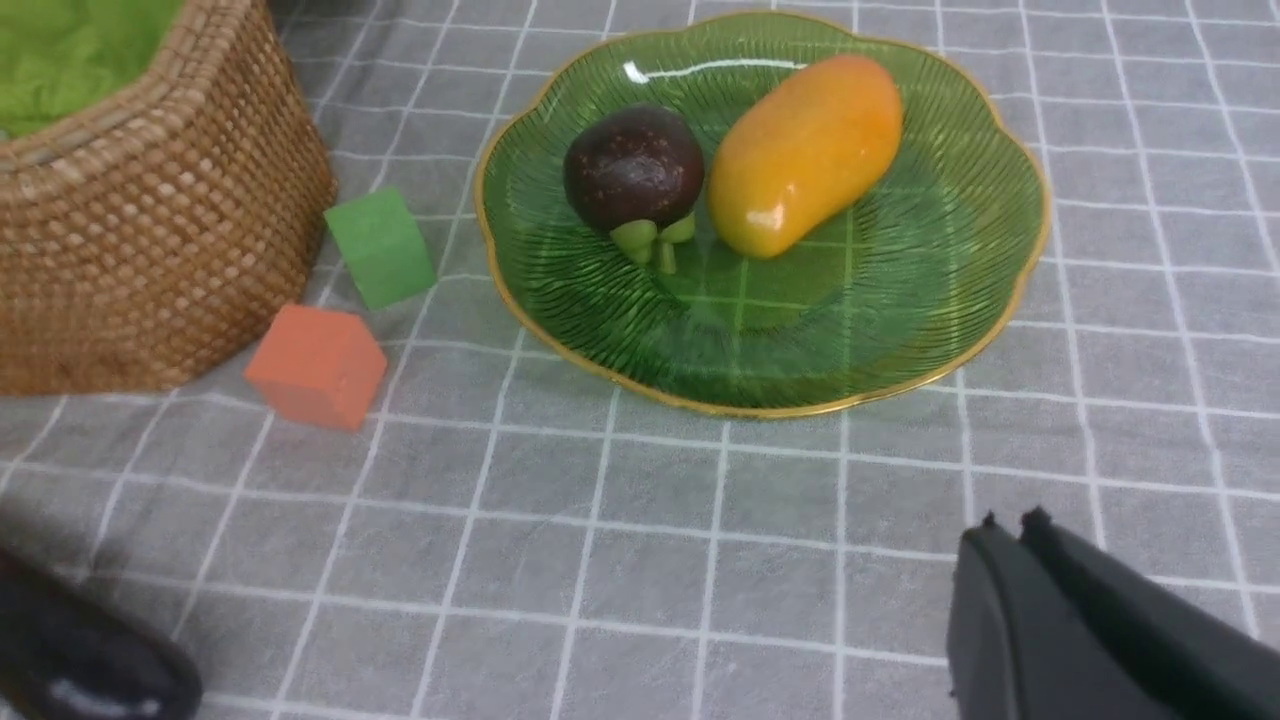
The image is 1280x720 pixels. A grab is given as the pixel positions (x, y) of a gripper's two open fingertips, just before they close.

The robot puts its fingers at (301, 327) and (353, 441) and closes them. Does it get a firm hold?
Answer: No

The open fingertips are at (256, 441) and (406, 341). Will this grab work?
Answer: Yes

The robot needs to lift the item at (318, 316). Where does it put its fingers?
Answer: [[255, 467], [389, 311]]

